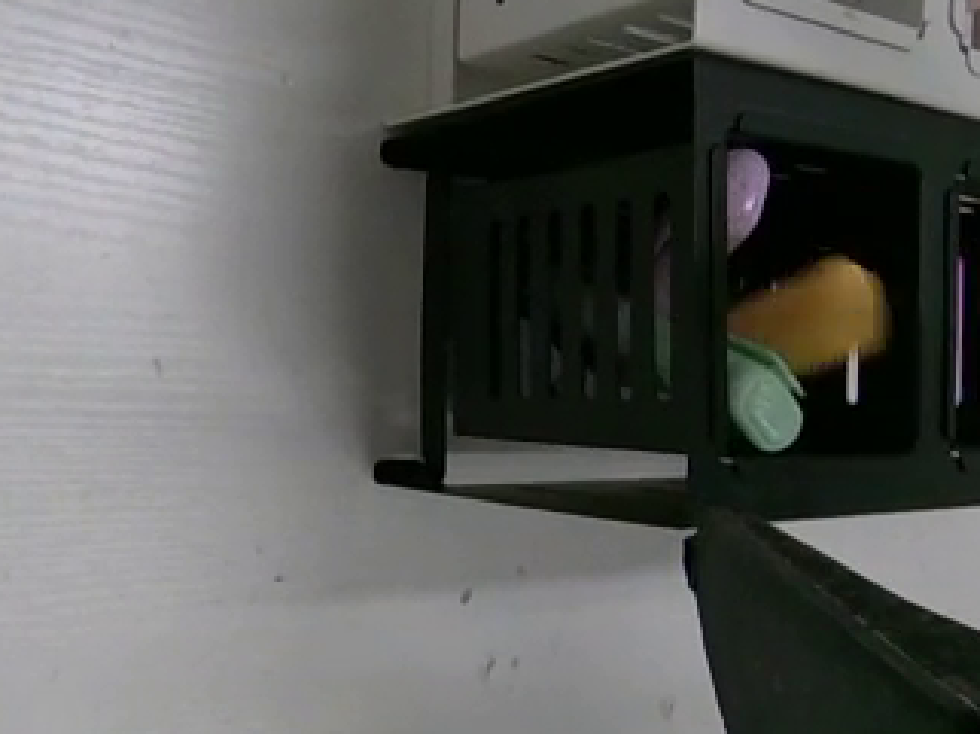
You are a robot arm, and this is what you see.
(1) To put the bins at (741, 86) at the image centre by sliding the object itself, should it move right or left?
Solution: left
(2) If you cut the picture in two and binned the half with the part of the bins at (741, 86), which half, left or right, did you bin?
Solution: right
